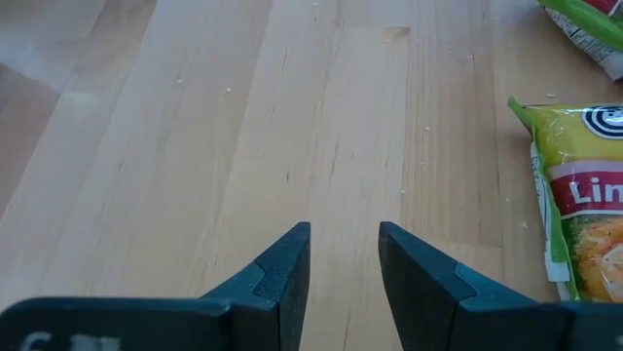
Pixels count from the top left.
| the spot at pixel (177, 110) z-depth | 20 centimeters. |
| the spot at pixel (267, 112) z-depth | 19 centimeters. |
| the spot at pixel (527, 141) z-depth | 16 centimeters. |
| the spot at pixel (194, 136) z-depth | 19 centimeters. |
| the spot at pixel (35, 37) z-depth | 25 centimeters. |
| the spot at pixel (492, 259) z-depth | 14 centimeters. |
